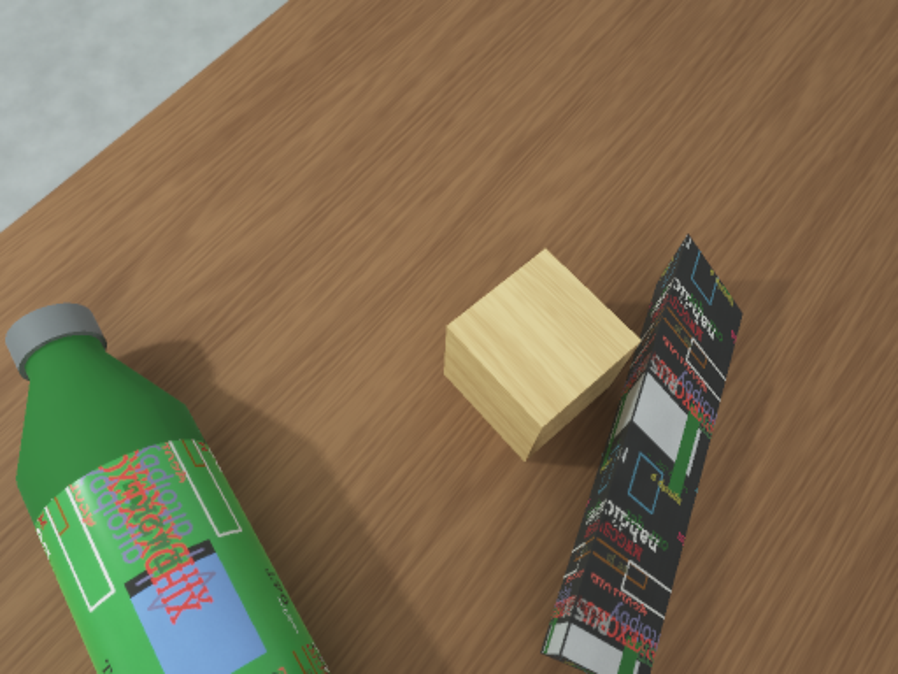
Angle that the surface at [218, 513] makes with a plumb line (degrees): 32°
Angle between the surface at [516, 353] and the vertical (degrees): 90°
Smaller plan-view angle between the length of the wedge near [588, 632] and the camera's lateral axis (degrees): 68°
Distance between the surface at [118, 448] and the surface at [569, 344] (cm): 14.8 centimetres
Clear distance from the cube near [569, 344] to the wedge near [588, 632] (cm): 0.5 centimetres
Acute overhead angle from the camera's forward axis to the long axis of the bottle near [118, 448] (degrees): 37°
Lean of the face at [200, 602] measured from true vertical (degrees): 69°
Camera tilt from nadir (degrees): 23°
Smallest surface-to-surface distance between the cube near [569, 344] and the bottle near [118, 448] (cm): 8.9 centimetres
